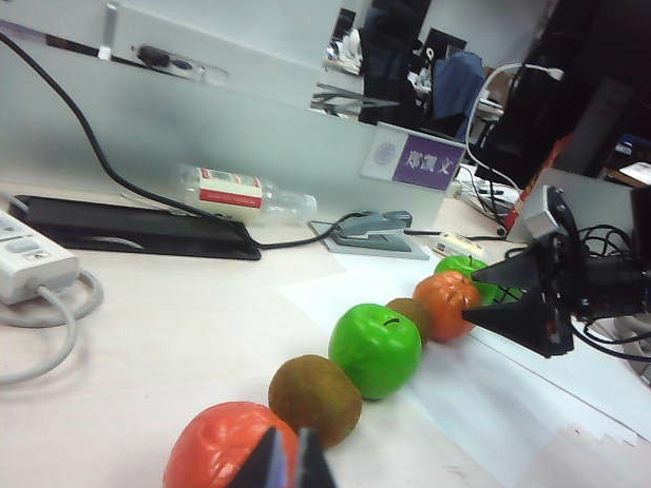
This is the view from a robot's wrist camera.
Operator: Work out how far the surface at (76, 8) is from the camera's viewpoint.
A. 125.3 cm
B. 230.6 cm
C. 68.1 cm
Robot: C
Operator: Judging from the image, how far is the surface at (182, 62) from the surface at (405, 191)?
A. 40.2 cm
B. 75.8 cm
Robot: A
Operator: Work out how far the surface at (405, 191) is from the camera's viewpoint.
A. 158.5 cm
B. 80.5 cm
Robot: B
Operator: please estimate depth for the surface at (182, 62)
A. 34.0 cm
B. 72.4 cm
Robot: B
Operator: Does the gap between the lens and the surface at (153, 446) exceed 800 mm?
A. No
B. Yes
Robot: A
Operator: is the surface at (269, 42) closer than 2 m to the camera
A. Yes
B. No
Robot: A
